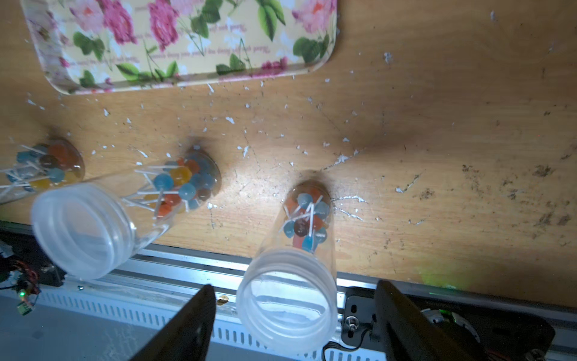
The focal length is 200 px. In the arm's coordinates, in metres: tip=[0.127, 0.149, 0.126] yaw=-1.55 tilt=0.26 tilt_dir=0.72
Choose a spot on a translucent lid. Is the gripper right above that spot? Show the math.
Translucent lid: at (285, 324)
Spot straight below the gripper: (298, 270)
Error right in the picture ≈ -0.006 m
Error up in the picture ≈ -0.029 m
Picture right, in the arm's axes = (cos(yaw), sin(yaw)) = (cos(-1.55), sin(-1.55)) = (0.021, -1.000)
Picture up, in the arm's axes = (-sin(yaw), cos(yaw)) = (1.000, 0.021)
Move = error right · picture right + error up · picture up = -0.006 · (0.021, -1.000) + (-0.029) · (1.000, 0.021) = (-0.029, 0.005) m
Target = tip + move = (0.127, 0.149) + (-0.029, 0.005) = (0.098, 0.154) m
Length of the move = √((-0.029)² + 0.005²) = 0.029 m
Lined up (within 0.02 m)? 0.029 ≥ 0.02, so no
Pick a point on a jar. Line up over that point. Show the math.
Jar: at (97, 220)
Spot straight below the gripper: (298, 270)
Error right in the picture ≈ -0.113 m
Error up in the picture ≈ 0.023 m
Picture right, in the arm's axes = (cos(yaw), sin(yaw)) = (cos(-1.55), sin(-1.55)) = (0.021, -1.000)
Picture up, in the arm's axes = (-sin(yaw), cos(yaw)) = (1.000, 0.021)
Move = error right · picture right + error up · picture up = -0.113 · (0.021, -1.000) + 0.023 · (1.000, 0.021) = (0.021, 0.113) m
Target = tip + move = (0.127, 0.149) + (0.021, 0.113) = (0.148, 0.262) m
Length of the move = √(0.021² + 0.113²) = 0.115 m
Lined up before the move (within 0.02 m)? 0.115 ≥ 0.02, so no
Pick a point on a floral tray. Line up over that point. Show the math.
Floral tray: at (109, 45)
Spot straight below the gripper: (298, 270)
Error right in the picture ≈ -0.205 m
Error up in the picture ≈ 0.138 m
Picture right, in the arm's axes = (cos(yaw), sin(yaw)) = (cos(-1.55), sin(-1.55)) = (0.021, -1.000)
Picture up, in the arm's axes = (-sin(yaw), cos(yaw)) = (1.000, 0.021)
Move = error right · picture right + error up · picture up = -0.205 · (0.021, -1.000) + 0.138 · (1.000, 0.021) = (0.134, 0.208) m
Target = tip + move = (0.127, 0.149) + (0.134, 0.208) = (0.261, 0.357) m
Length of the move = √(0.134² + 0.208²) = 0.247 m
Lined up before the move (within 0.02 m)? 0.247 ≥ 0.02, so no
